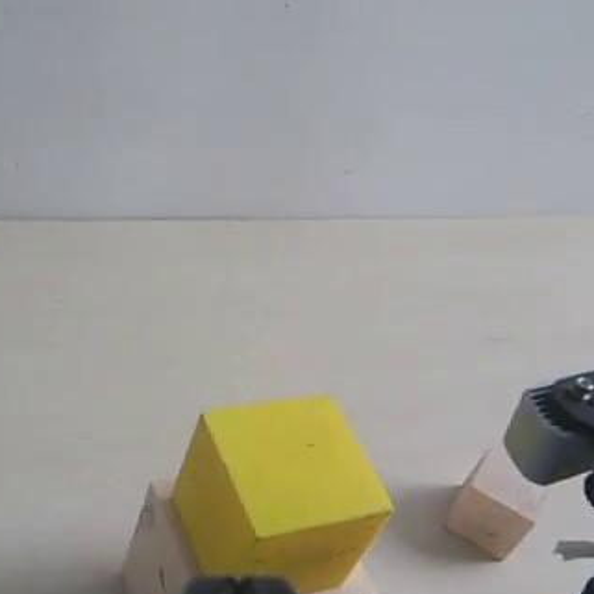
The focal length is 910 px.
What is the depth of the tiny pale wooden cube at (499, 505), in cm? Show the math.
Actual size ≈ 4.3 cm
Opposite edges: (464, 482), (531, 526)
Apparent size = √((531 − 464)² + (526 − 482)²) = 80 px
Depth = focal length × actual size ÷ apparent size = 910 × 4.3 ÷ 80 = 48.9 cm
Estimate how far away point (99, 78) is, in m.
0.557
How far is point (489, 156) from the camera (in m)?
0.720
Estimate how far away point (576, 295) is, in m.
0.734
